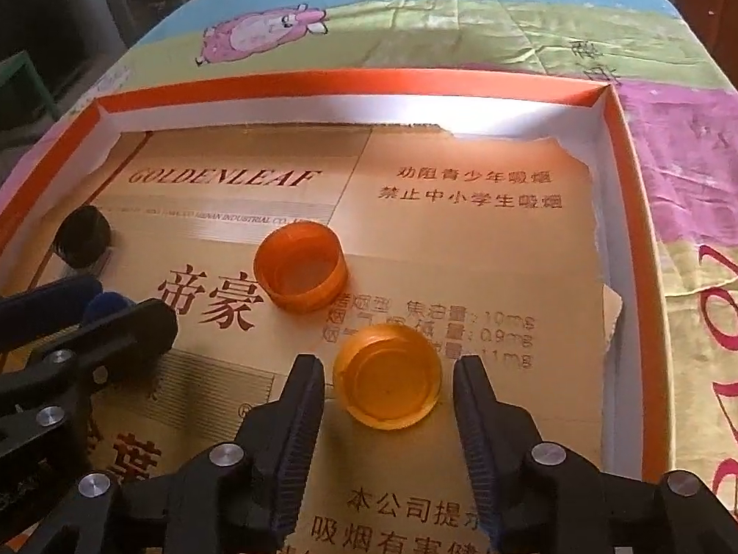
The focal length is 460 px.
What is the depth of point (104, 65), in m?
2.057
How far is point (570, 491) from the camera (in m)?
0.067
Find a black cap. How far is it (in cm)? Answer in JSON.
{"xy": [84, 236], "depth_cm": 17.2}
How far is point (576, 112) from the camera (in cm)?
18.3
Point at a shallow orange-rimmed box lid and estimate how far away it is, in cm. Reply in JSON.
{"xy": [385, 369], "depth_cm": 12.8}
